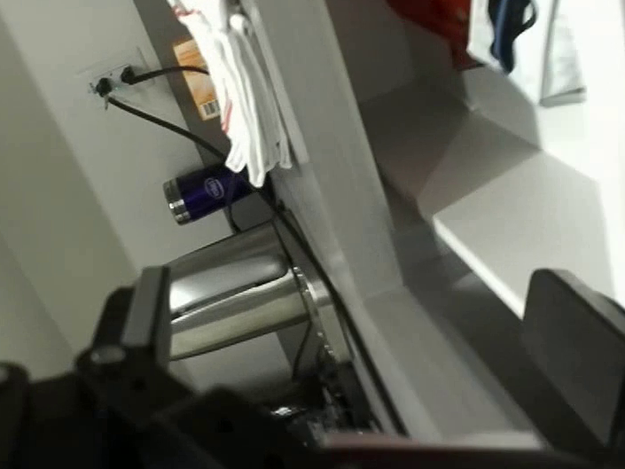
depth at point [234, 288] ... 103 centimetres
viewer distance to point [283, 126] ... 54 centimetres
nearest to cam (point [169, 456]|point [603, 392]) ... point [169, 456]
